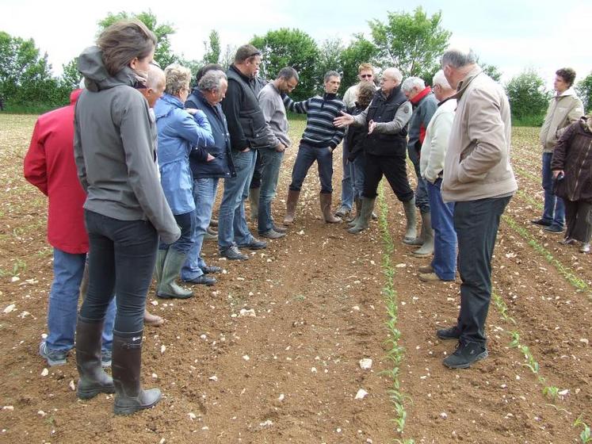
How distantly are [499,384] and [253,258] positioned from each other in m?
3.42

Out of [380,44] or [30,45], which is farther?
[380,44]

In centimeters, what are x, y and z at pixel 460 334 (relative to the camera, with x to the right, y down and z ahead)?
(143, 98, 424)

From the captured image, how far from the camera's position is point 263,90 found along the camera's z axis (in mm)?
6711

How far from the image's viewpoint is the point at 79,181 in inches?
130

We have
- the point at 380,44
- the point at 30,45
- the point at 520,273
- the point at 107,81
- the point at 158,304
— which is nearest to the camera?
the point at 107,81

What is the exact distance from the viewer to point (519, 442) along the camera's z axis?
3033mm

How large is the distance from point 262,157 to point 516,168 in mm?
10481

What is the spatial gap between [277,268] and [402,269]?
1.55 metres

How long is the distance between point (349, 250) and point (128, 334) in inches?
161

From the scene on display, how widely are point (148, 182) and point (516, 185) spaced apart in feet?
9.31

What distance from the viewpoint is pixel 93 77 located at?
272 centimetres

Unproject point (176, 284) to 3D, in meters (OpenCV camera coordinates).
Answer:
(-1.24, 0.64, 5.05)

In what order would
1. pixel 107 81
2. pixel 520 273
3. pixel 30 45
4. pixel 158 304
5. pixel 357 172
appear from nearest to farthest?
1. pixel 107 81
2. pixel 158 304
3. pixel 520 273
4. pixel 357 172
5. pixel 30 45

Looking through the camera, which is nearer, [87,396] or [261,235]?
[87,396]

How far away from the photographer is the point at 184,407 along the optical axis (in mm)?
3295

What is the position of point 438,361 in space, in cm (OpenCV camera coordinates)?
(117, 114, 399)

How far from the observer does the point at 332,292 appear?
17.6ft

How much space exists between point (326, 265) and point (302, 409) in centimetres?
294

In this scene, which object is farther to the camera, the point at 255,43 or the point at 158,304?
the point at 255,43

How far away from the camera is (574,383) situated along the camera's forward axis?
145 inches

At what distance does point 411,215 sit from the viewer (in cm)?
705

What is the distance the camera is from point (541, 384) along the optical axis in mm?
3662
